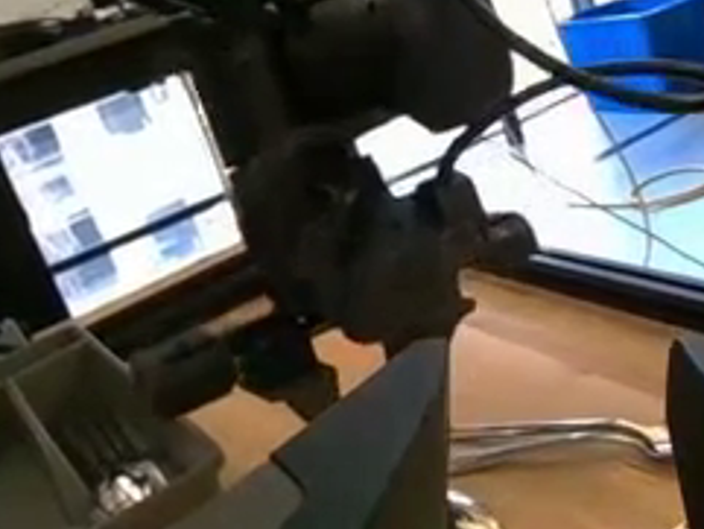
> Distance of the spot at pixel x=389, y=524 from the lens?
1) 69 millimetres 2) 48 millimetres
1
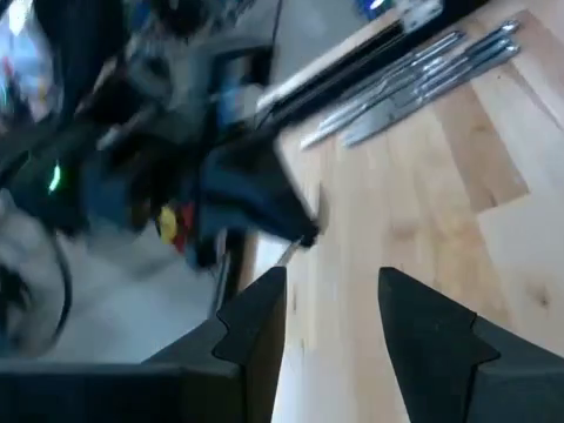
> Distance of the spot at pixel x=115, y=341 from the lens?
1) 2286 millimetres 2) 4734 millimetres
1
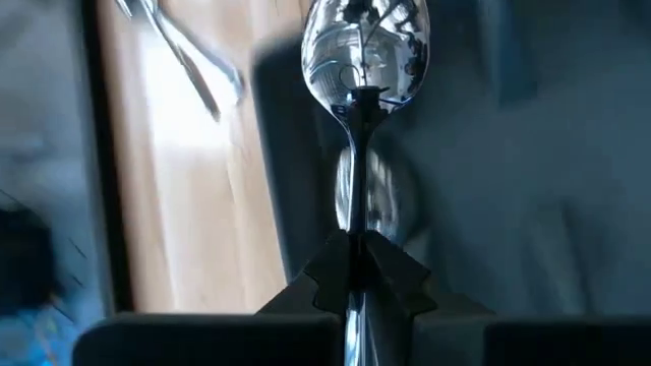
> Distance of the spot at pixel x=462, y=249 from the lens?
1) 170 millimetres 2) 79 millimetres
1
